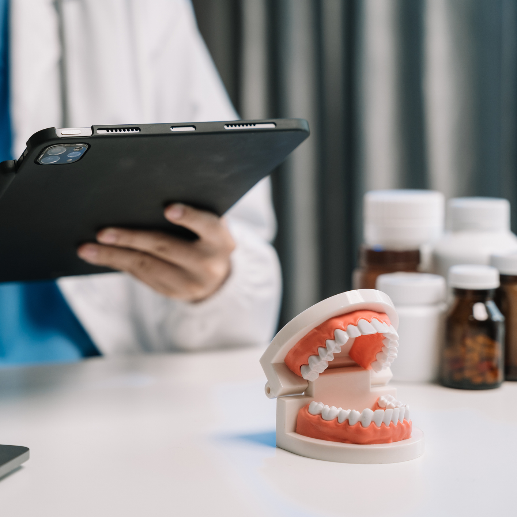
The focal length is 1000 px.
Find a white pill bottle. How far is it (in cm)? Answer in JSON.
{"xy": [417, 322], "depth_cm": 68.4}
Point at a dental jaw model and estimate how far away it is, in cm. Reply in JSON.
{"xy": [340, 382], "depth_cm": 56.4}
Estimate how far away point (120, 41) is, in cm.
100.4
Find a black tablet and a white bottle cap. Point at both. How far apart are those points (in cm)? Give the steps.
Black tablet: pixel (108, 190), depth ≈ 61.7 cm
White bottle cap: pixel (402, 218), depth ≈ 75.5 cm
Difference across the image ≈ 21.1 cm
Depth difference = 75.5 − 61.7 = 13.8 cm
Distance = √(difference across the image² + depth difference²) = √(21.1² + 13.8²) = 25.2 cm
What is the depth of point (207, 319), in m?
0.843
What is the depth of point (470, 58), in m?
1.091
